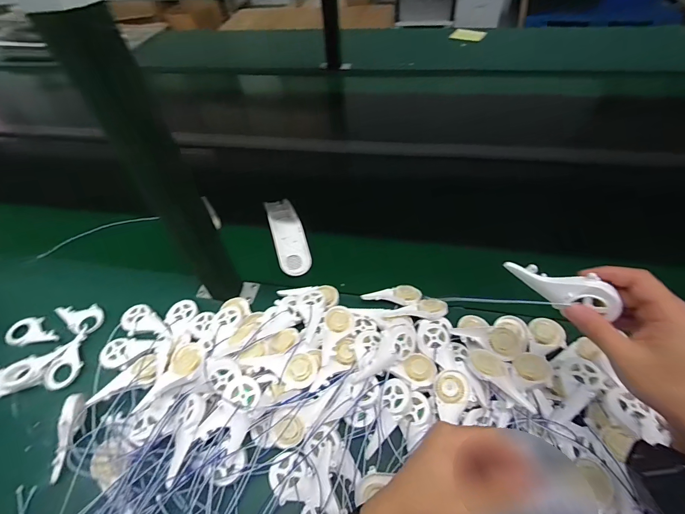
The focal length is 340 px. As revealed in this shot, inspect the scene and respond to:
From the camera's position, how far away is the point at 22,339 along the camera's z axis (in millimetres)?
539

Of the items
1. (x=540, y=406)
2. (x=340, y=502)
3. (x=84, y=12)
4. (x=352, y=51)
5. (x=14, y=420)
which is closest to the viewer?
(x=84, y=12)

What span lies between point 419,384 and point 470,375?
0.07 m

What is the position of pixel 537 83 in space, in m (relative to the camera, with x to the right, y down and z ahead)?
(0.662, -0.588, 1.157)

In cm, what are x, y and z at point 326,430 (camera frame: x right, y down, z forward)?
(-1.9, 20.3, 39.9)

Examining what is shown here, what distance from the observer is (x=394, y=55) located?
1.22 m

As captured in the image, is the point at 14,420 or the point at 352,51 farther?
the point at 352,51

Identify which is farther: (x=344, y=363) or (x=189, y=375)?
(x=344, y=363)

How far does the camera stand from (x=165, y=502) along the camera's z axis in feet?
1.23

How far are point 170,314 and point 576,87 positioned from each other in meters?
1.33

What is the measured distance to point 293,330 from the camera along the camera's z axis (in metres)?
0.48

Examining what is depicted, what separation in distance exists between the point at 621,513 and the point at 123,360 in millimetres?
626

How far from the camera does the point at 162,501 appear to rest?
0.37 metres

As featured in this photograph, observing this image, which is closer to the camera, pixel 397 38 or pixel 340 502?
pixel 340 502

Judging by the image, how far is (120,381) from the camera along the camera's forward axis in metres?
0.47

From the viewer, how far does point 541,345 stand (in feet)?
1.54

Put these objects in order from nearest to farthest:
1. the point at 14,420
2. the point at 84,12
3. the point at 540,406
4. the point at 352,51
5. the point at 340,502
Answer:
the point at 84,12, the point at 340,502, the point at 540,406, the point at 14,420, the point at 352,51

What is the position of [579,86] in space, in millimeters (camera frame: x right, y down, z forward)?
(762, -548, 1094)

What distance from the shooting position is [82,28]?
0.28 m

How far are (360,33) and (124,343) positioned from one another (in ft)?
4.54

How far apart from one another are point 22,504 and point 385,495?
1.432 feet

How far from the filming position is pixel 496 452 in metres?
0.27

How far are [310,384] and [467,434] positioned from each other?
20.1 centimetres
